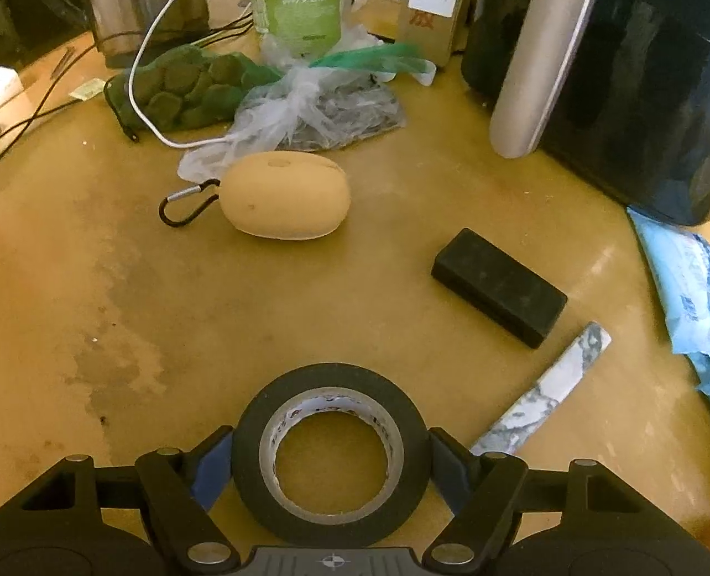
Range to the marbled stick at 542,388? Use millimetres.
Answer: 171
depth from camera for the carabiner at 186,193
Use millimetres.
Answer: 228
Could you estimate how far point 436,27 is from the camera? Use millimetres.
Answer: 323
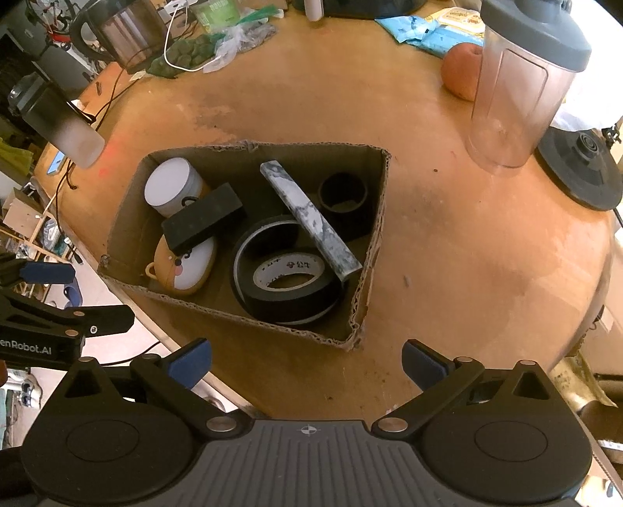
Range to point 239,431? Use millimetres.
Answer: 55
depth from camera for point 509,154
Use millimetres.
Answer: 211
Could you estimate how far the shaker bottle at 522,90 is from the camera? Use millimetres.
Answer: 142
